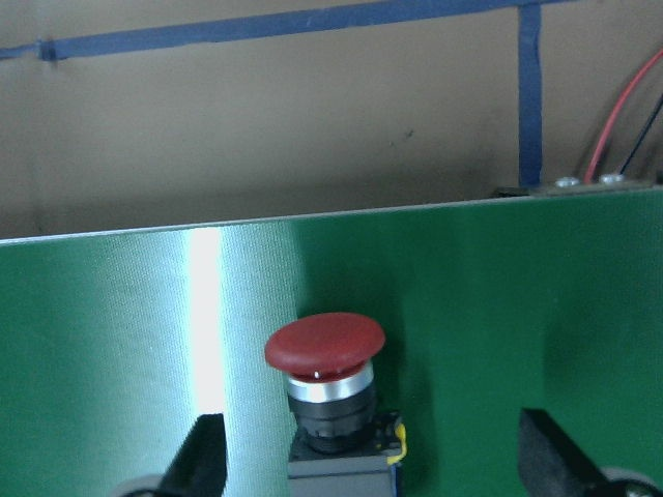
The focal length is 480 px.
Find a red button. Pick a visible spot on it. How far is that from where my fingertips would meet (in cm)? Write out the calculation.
Where the fingertips would meet: pixel (369, 421), depth ≈ 16.0 cm
Red button: pixel (329, 344), depth ≈ 15.3 cm
Ahead = object depth - fingertip depth = 15.3 - 16.0 = -0.7 cm
Right of the fingertips ≈ -1.3 cm
Down from the fingertips ≈ -2.7 cm
Straight-line distance = √(ahead² + right² + down²) = √((-0.7)² + (-1.3)² + (-2.7)²) = 3.1 cm
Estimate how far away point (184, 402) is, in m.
0.19
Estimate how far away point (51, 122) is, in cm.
25.3
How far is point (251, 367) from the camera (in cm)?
18.3
